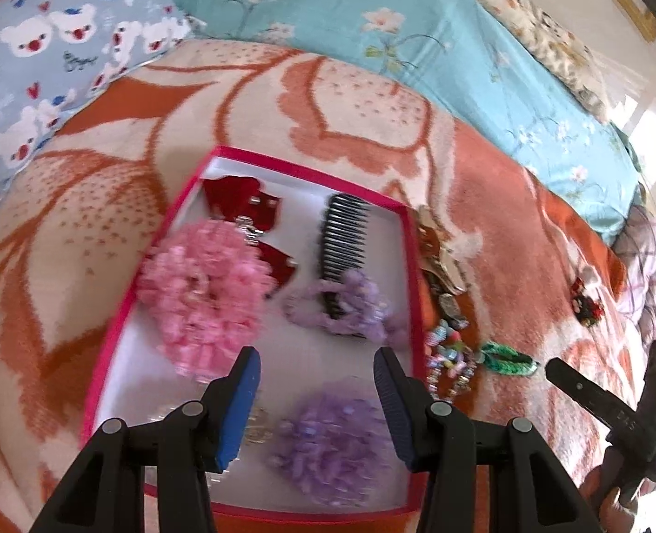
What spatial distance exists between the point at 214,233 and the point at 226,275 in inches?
1.08

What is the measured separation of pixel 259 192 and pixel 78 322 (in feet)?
0.626

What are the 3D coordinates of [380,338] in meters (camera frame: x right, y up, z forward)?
(0.039, -0.053, 0.205)

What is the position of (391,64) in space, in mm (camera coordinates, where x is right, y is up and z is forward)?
(115, 355, 404)

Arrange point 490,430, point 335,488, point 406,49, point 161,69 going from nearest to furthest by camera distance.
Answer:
point 490,430 < point 335,488 < point 161,69 < point 406,49

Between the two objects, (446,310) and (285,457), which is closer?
(285,457)

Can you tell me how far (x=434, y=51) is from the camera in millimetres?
368

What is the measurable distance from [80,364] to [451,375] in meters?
0.309

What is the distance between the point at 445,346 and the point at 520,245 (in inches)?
10.10

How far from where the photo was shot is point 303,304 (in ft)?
0.712

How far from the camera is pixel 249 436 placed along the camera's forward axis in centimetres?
14.8

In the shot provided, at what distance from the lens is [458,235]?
36.9 centimetres

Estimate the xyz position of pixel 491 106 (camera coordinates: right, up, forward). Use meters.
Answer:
(0.317, 0.312, 0.428)

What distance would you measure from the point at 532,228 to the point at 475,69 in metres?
0.307

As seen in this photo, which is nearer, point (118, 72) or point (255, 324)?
point (255, 324)

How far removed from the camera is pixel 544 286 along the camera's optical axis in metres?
0.351

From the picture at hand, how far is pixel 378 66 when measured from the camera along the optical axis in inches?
16.16

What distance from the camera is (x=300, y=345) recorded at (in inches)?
7.85

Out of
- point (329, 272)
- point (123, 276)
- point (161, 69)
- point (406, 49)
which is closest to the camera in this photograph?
point (123, 276)

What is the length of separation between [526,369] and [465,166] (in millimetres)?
347

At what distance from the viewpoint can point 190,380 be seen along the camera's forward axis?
15.4 centimetres

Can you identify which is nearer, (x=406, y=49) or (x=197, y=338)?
(x=197, y=338)

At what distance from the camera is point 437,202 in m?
0.388
